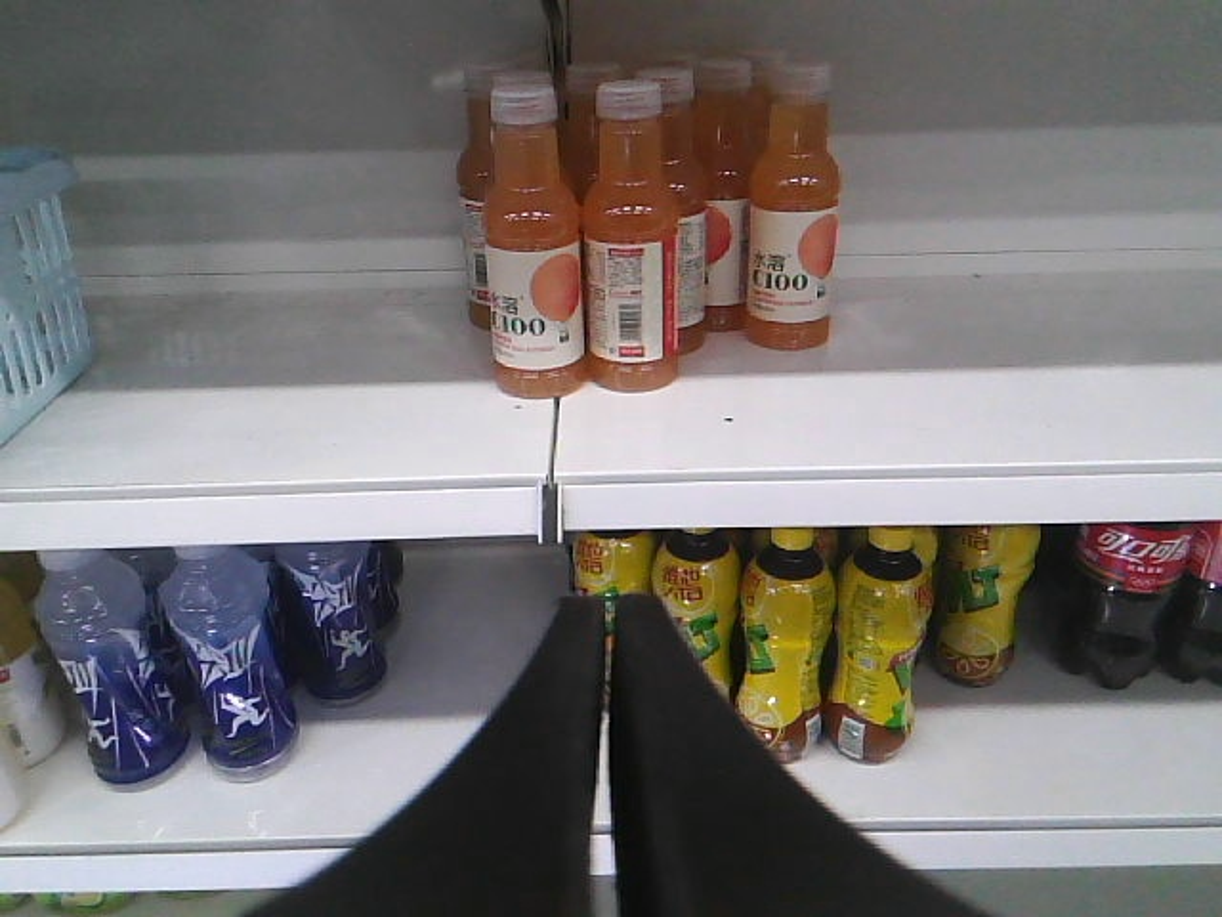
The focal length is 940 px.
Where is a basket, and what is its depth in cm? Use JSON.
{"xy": [29, 289], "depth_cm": 61.6}
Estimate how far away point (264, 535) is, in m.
0.551
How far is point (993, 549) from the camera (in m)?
0.733
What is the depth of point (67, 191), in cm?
81.8
